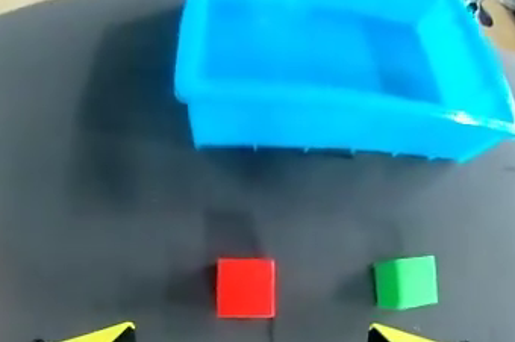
The small red cube — how wide is it in reality?
(A) 5.9 centimeters (B) 3.1 centimeters
(B)
dist the blue plastic box @ (327, 124) to the small red cube @ (247, 288)?
(A) 3.2 centimeters (B) 5.6 centimeters (C) 10.0 centimeters (D) 1.8 centimeters
(C)
From this vantage point, how far off is the blue plastic box?
(A) 17.2 centimeters (B) 35.1 centimeters
(A)
